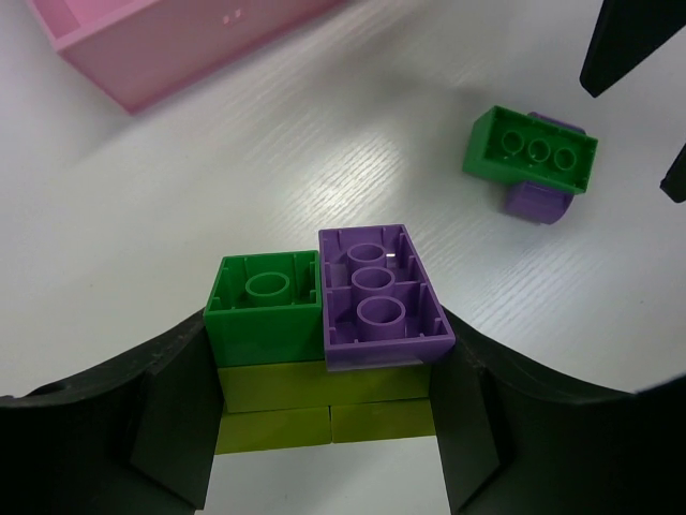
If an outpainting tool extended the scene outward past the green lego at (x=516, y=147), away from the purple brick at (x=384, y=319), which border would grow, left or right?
Right.

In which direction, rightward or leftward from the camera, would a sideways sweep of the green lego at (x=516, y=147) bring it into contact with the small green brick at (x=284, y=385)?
Leftward.

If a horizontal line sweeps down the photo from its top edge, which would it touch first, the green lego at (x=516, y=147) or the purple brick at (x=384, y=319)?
The green lego.

